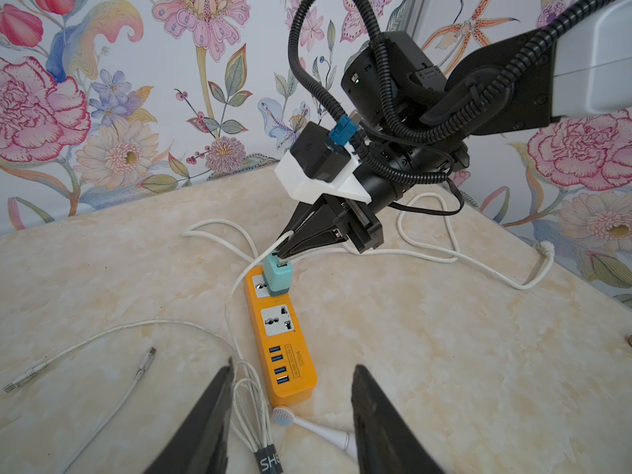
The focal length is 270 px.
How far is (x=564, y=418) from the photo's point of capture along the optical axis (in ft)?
1.092

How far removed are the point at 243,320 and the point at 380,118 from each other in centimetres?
27.5

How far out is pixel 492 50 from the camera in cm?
18.9

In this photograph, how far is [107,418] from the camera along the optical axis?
250 mm

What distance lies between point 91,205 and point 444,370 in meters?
0.618

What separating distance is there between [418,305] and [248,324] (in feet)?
0.809

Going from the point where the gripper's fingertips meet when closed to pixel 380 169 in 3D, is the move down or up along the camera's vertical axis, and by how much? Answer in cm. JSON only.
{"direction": "up", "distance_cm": 10.5}

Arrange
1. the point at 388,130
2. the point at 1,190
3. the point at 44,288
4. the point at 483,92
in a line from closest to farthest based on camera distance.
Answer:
the point at 483,92
the point at 388,130
the point at 44,288
the point at 1,190

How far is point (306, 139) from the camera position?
0.592ft

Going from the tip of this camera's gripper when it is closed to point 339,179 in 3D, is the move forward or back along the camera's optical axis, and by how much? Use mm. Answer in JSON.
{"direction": "forward", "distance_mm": 103}

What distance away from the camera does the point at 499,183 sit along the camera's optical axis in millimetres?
623

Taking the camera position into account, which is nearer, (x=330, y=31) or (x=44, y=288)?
(x=44, y=288)

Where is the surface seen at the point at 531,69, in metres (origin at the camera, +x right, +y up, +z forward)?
(0.140, 0.103, 0.184)

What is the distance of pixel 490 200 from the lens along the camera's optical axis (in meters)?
0.648

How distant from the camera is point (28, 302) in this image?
31.1 centimetres

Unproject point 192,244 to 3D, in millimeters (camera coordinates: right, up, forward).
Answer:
(-204, -11, 419)

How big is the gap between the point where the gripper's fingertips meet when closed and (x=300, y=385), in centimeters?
19.9

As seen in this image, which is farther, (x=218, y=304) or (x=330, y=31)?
(x=330, y=31)

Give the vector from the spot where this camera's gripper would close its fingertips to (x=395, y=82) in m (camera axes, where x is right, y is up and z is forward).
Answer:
(0.077, 0.175, 0.141)

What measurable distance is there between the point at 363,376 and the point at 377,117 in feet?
0.730

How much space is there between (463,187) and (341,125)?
2.014ft

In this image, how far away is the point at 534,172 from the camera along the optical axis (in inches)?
22.41

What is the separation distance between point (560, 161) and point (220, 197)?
0.645 meters

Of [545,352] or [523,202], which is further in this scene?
[523,202]

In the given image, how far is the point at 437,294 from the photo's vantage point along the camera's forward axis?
1.402 ft

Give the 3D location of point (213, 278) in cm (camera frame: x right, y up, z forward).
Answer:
(-15.2, -5.7, 38.1)

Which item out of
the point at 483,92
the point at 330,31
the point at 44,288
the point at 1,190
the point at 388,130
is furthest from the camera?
the point at 330,31
